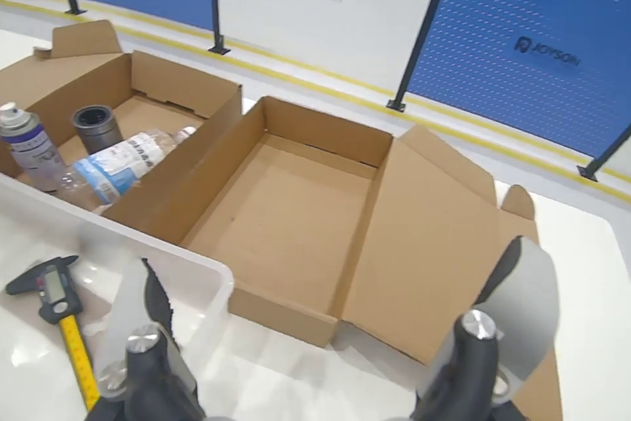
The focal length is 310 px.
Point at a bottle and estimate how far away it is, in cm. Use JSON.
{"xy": [94, 182], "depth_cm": 33.8}
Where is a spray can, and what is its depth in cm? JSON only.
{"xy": [36, 154], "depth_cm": 34.1}
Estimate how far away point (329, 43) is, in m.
2.228
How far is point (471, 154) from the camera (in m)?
2.070
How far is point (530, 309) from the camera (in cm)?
8.2
